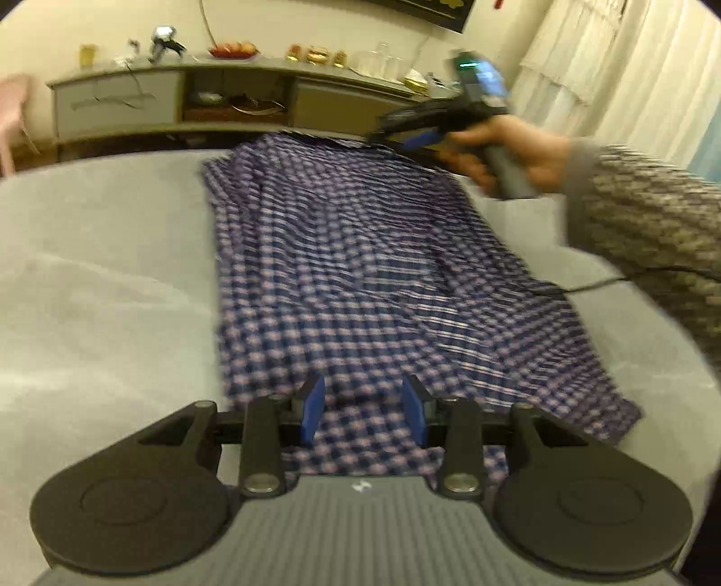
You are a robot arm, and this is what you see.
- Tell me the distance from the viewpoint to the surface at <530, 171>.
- The camera is 11.5 in from the surface at <530, 171>.
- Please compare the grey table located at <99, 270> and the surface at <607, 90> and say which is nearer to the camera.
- The closer one is the grey table located at <99, 270>.
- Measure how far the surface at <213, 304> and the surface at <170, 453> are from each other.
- Approximately 7.4 in.
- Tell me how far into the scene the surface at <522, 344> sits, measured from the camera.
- It's about 11.2 in away.
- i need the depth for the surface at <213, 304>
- The surface at <213, 304> sits about 9.2 in away.
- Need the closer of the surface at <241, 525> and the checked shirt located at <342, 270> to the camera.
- The surface at <241, 525> is closest.
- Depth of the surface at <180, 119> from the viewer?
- 42.2 in.
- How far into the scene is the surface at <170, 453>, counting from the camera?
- It's 2.5 in away.
